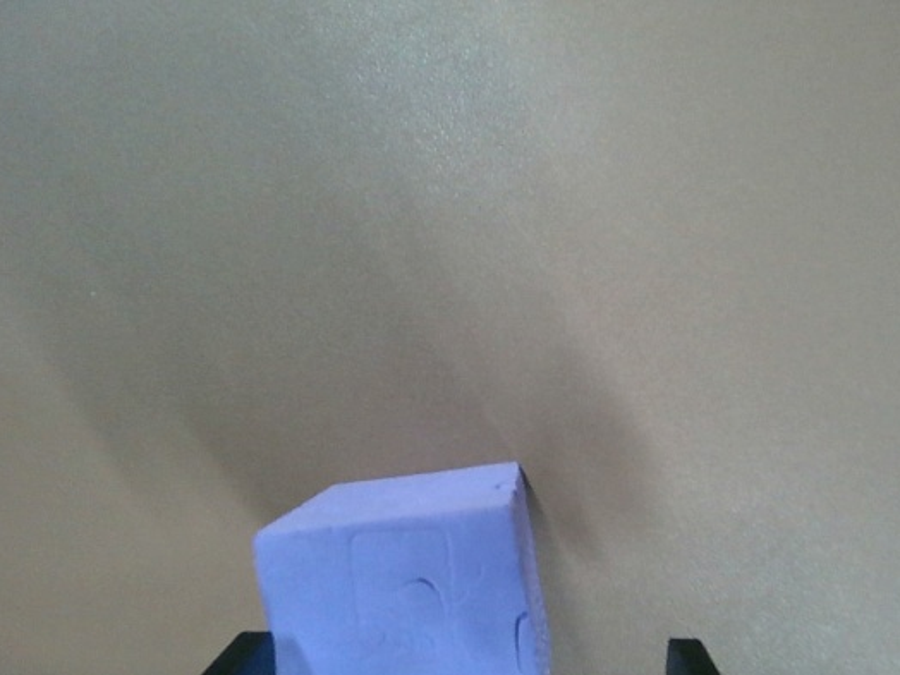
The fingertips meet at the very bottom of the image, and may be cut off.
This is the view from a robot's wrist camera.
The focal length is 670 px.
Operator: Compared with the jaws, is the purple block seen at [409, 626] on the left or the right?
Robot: left
